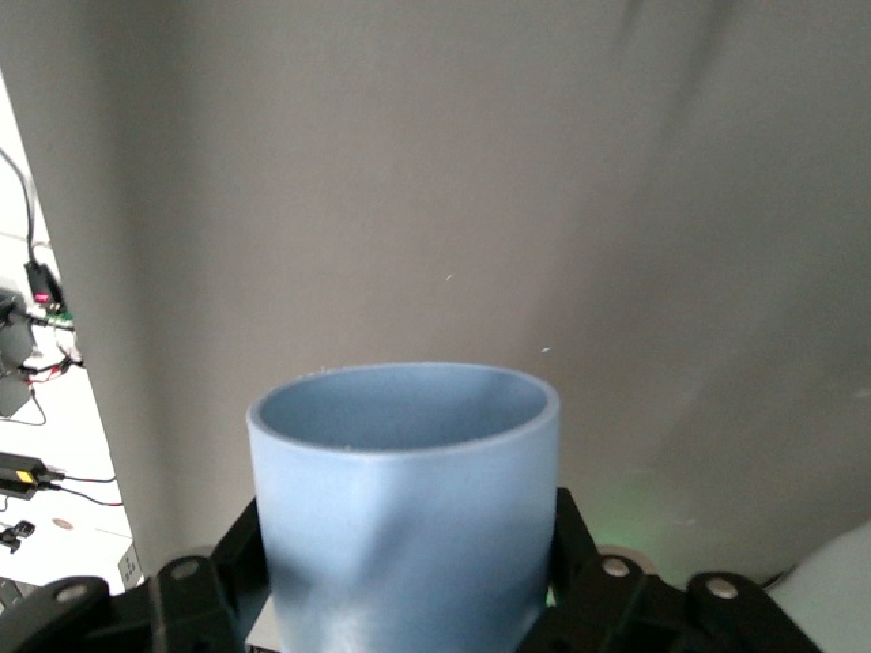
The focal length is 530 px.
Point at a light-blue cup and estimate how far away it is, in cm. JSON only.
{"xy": [406, 475], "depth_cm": 9.5}
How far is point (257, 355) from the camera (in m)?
0.730
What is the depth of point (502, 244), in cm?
57.2
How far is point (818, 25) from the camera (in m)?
0.415
